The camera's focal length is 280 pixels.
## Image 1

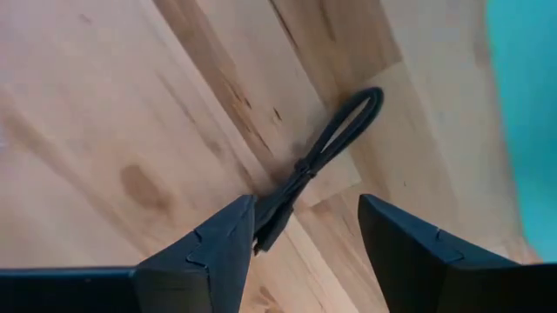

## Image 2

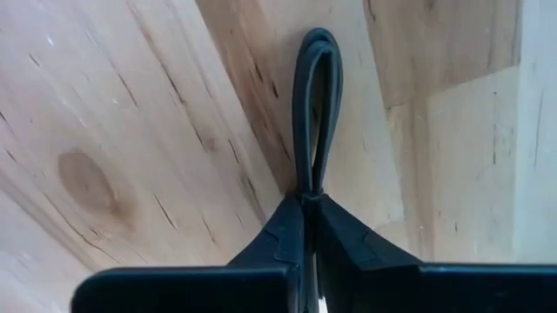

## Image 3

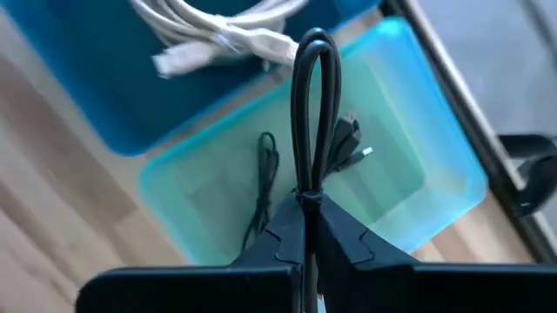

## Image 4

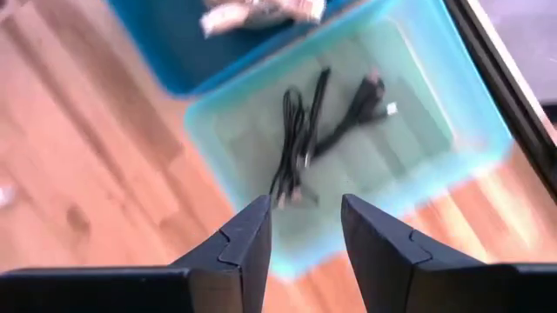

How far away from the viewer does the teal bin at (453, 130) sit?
about 314 millimetres

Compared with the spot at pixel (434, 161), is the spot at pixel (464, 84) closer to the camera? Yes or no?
yes

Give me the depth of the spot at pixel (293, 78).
about 309 millimetres

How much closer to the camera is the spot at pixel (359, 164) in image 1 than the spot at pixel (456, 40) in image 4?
95 millimetres

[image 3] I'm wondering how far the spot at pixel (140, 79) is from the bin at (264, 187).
about 155 millimetres

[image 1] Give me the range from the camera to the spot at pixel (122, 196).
about 158 millimetres

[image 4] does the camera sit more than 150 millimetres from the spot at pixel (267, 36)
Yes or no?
yes

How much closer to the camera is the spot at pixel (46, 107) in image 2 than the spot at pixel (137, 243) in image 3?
187 millimetres

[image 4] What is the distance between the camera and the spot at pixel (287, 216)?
about 325 millimetres

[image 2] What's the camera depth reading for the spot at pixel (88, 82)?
about 76 millimetres

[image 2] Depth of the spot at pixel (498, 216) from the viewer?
about 114 millimetres

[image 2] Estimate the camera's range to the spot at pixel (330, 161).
about 95 millimetres

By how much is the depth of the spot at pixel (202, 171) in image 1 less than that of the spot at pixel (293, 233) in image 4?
173 millimetres

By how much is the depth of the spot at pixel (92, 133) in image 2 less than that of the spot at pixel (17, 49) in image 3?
155 millimetres

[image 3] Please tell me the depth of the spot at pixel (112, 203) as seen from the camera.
about 260 millimetres

